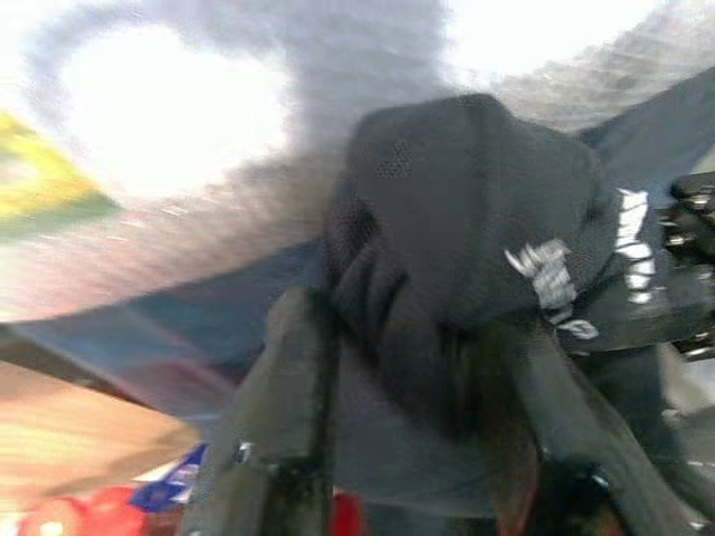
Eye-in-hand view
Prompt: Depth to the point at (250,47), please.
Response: 12.1 centimeters

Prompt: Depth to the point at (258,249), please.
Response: 21.8 centimeters

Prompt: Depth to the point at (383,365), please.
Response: 9.1 centimeters

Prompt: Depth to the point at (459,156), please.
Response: 7.8 centimeters

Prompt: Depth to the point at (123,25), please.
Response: 10.4 centimeters

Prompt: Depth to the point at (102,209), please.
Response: 15.8 centimeters

